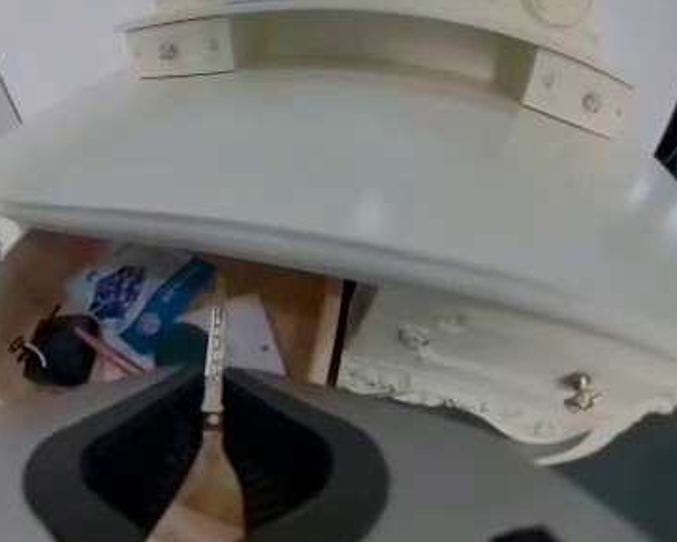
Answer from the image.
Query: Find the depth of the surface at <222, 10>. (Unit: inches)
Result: About 9.5 inches
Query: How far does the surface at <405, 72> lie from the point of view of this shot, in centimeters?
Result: About 36.0 centimeters
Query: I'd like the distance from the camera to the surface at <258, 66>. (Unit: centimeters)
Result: About 33.6 centimeters
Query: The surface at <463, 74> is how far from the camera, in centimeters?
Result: About 39.1 centimeters
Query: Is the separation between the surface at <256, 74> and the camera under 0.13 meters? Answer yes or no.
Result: No
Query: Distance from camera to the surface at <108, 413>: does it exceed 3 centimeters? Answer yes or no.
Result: Yes
